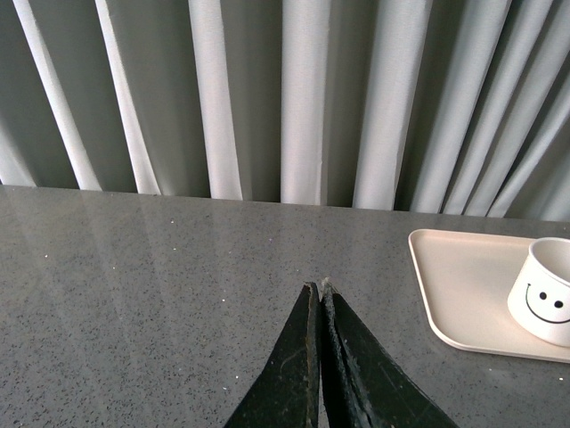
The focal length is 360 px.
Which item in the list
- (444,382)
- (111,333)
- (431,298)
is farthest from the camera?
(431,298)

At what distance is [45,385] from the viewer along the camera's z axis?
335 millimetres

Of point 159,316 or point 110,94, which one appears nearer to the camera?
point 159,316

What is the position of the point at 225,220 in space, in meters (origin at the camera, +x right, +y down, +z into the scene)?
(-0.097, 0.002, 0.592)

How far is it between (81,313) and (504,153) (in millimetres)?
632

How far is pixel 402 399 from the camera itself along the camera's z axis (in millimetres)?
60

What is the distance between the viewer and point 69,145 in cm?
61.1

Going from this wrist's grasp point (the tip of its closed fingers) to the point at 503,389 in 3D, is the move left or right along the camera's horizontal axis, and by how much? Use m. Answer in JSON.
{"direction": "right", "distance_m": 0.204}

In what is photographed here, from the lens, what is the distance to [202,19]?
47.2cm

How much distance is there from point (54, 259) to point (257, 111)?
0.375 meters

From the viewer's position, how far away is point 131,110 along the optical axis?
548 millimetres

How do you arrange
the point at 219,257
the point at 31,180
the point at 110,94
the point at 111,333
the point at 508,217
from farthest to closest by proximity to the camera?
the point at 31,180 > the point at 508,217 > the point at 110,94 > the point at 219,257 > the point at 111,333

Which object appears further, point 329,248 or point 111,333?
point 329,248

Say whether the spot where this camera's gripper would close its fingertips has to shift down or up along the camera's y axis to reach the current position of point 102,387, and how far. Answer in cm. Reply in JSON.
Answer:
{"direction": "down", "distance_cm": 13.8}

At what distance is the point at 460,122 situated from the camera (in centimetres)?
51.8

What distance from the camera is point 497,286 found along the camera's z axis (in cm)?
46.5

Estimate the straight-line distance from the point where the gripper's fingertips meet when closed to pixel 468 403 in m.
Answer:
0.318

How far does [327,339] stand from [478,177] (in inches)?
23.68

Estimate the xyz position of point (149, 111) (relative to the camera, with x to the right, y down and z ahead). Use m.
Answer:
(-0.213, -0.171, 0.558)

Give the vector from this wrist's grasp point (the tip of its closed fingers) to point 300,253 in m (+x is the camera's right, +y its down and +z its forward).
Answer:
(0.015, 0.028, 0.416)

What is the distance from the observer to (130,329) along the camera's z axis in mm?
394

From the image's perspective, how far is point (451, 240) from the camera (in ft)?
1.813

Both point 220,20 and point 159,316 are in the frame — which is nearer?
point 159,316

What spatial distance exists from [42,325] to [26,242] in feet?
0.651

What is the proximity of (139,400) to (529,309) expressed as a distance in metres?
0.412

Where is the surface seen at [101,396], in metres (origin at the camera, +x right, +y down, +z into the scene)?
(-0.170, 0.164, 0.327)

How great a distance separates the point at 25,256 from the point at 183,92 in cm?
34.2
